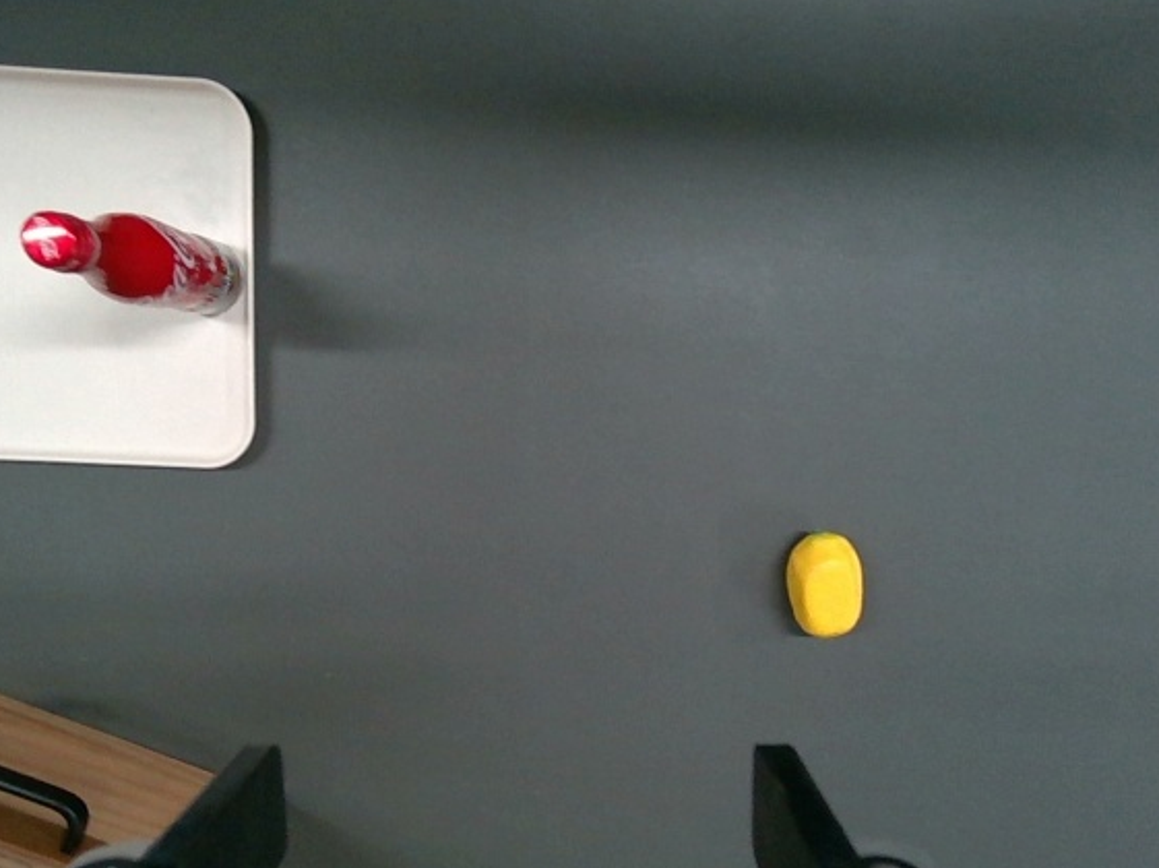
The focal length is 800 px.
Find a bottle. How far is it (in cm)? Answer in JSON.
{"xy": [139, 259], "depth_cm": 43.5}
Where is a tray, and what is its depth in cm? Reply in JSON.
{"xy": [15, 362], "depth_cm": 56.6}
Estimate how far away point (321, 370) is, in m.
0.578
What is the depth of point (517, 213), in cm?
56.7
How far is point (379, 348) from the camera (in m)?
0.577
